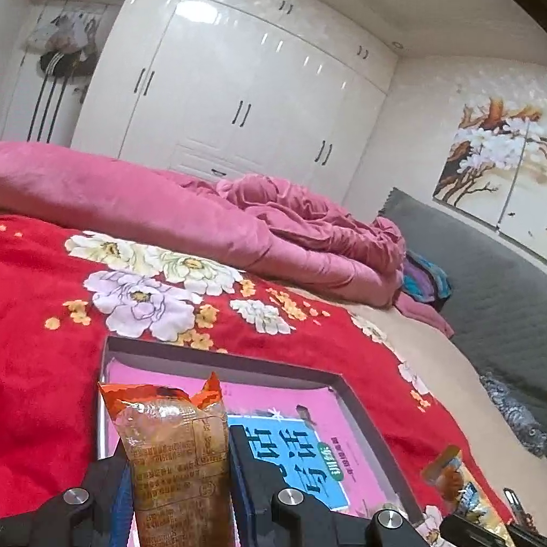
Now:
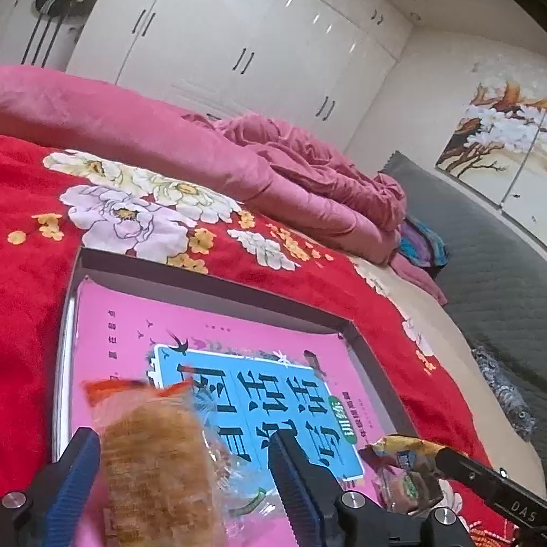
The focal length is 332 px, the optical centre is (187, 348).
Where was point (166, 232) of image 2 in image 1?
[176, 311]
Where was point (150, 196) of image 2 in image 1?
[160, 274]
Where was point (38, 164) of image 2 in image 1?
[62, 249]
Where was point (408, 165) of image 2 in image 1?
[407, 200]
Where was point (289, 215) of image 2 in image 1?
[290, 274]
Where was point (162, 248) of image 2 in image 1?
[172, 326]
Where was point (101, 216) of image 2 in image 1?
[120, 300]
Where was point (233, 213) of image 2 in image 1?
[235, 283]
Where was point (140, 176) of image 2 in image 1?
[151, 255]
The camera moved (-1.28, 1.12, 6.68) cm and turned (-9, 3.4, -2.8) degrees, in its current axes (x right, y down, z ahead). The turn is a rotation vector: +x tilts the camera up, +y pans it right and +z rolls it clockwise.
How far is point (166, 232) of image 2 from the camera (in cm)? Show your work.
In image 1: (176, 311)
Lens distortion: too large to triangulate
Estimated depth: about 34.3 cm
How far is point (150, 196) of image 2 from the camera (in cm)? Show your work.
In image 1: (160, 274)
Lens distortion: too large to triangulate
Estimated depth: about 42.3 cm
